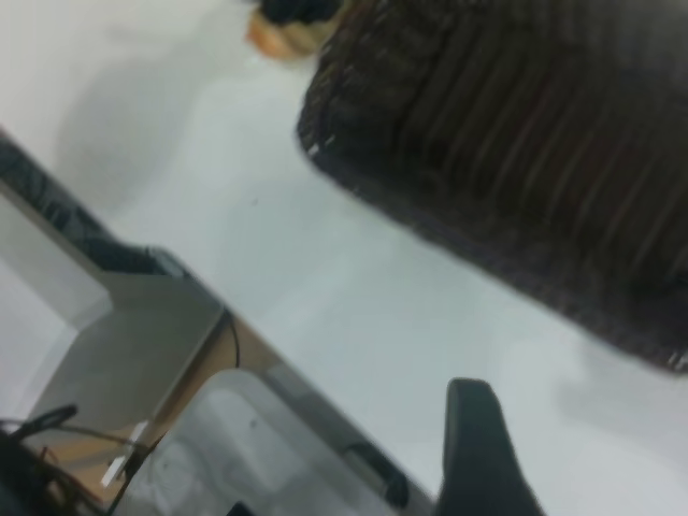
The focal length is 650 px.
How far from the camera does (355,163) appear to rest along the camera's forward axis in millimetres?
431

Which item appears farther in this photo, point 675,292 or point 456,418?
point 675,292

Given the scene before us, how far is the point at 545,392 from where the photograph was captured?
0.466 meters

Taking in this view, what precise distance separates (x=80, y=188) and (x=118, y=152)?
5.7 cm

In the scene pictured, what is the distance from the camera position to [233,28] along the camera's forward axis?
1.945 feet

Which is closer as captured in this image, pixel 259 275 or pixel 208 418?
pixel 259 275

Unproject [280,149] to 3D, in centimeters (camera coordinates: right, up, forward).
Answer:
(-5.0, 9.8, 56.5)

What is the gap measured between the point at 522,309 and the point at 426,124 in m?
0.156

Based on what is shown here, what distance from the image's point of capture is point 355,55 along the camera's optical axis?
0.417m

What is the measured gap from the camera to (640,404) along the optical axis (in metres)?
0.442

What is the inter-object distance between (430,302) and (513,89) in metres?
0.168

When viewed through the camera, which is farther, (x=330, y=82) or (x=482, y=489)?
(x=330, y=82)

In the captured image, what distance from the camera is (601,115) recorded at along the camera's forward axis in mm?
451

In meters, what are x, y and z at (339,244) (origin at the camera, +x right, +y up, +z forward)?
(0.001, 0.016, 0.537)

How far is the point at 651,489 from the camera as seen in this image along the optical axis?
0.436 metres

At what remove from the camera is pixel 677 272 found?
0.425 m

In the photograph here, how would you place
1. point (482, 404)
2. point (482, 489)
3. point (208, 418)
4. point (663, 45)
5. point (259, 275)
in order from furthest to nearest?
point (208, 418)
point (259, 275)
point (663, 45)
point (482, 404)
point (482, 489)

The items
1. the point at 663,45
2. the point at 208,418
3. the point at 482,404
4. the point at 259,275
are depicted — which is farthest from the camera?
the point at 208,418

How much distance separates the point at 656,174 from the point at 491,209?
107 millimetres

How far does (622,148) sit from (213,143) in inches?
13.39

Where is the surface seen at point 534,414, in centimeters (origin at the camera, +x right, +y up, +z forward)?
(14.0, -10.7, 46.8)

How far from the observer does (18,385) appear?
0.861 meters

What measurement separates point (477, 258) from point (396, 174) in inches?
3.85
